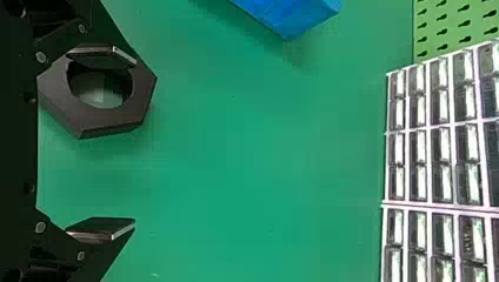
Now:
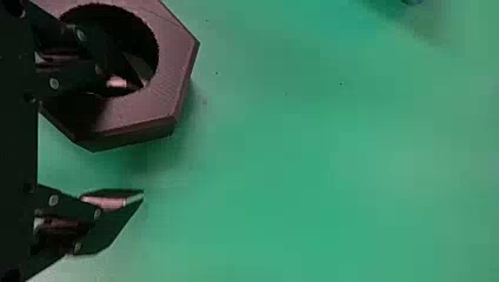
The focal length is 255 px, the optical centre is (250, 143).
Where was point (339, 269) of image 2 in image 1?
[228, 219]
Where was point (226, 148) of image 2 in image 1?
[149, 141]
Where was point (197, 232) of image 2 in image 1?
[129, 197]
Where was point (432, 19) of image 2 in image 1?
[301, 51]
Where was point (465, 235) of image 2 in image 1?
[314, 196]
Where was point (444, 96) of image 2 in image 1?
[305, 105]
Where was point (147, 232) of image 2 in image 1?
[92, 198]
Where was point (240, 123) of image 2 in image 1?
[160, 123]
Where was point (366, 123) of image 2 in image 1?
[250, 123]
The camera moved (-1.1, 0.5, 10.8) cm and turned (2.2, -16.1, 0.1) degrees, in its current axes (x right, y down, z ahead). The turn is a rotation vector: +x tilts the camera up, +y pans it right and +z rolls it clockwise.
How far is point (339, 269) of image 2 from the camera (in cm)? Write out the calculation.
In image 1: (228, 219)
Lens distortion: small
Corrected for the turn = (228, 219) rotated by (-2.2, 16.1, -0.1) degrees = (301, 231)
Shift in x = 301 - 339 = -38 px
Pixels from centre = 301 - 250 = 51 px
Depth = (focal length * move right - pixels from centre * move ahead) / shift = (255 * (-1.1) - 51 * 10.8) / (-38) = (-280.5 - 550.8) / (-38) = -831.3 / (-38) = 21.9 cm
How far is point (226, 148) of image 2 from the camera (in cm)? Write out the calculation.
In image 1: (149, 141)
Lens distortion: small
Corrected for the turn = (149, 141) rotated by (-2.2, 16.1, -0.1) degrees = (225, 151)
Shift in y = 151 - 148 = 3 px, too small to triangulate
Depth: about 19.6 cm
